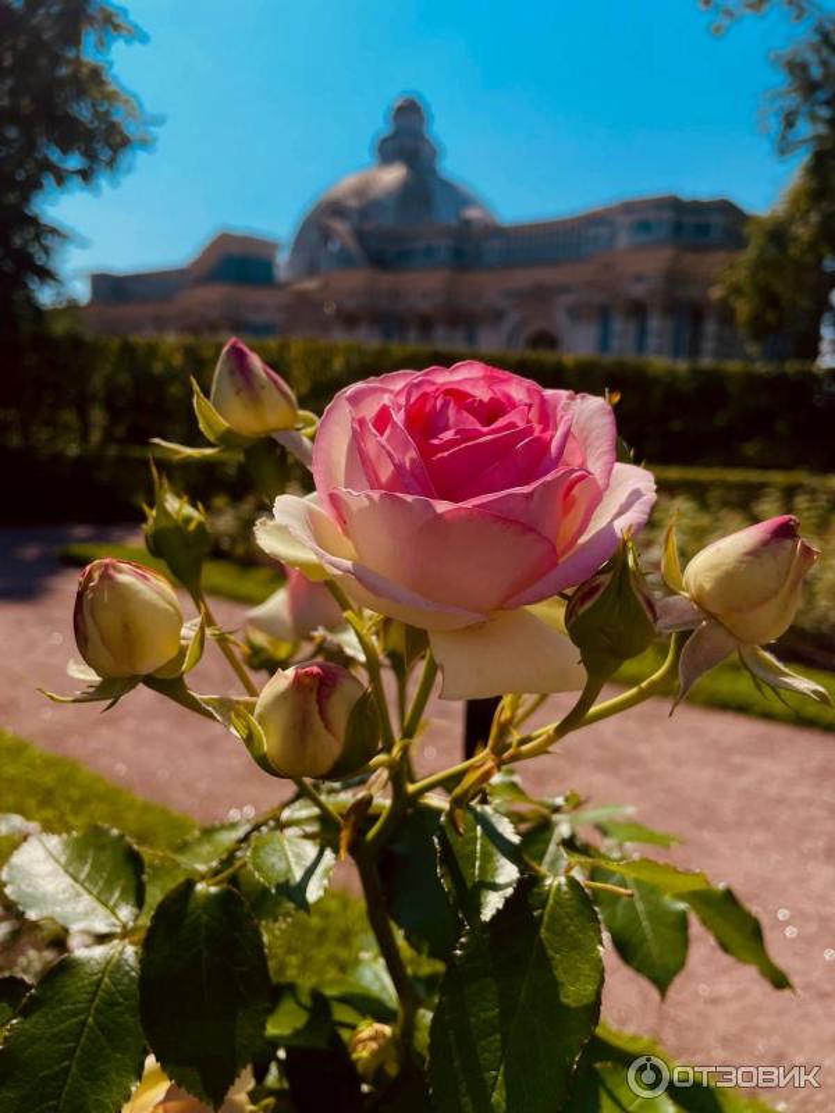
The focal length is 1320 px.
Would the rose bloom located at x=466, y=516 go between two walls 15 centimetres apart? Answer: Yes.
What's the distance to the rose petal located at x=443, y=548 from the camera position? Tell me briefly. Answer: 32.8 centimetres from the camera.
